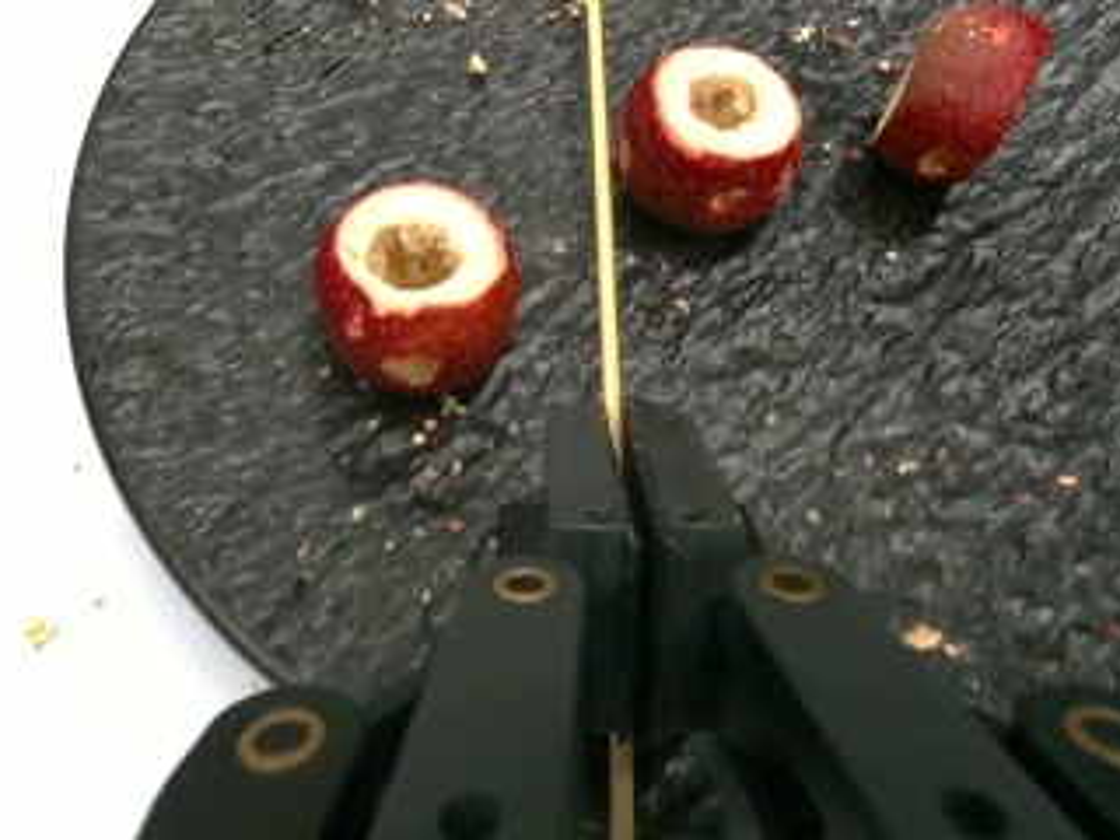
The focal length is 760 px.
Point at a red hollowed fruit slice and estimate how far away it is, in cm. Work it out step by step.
Location: (414, 264)
Endpoints: (416, 183), (416, 393)
Apparent size = 393 - 183 = 210 px
True size ≈ 3.1 cm
Depth = focal length * true size / apparent size = 760 * 3.1 / 210 = 11.2 cm
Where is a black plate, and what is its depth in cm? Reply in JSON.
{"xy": [925, 351], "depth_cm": 12.7}
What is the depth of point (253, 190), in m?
0.13
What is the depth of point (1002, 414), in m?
0.12
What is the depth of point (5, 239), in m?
0.14
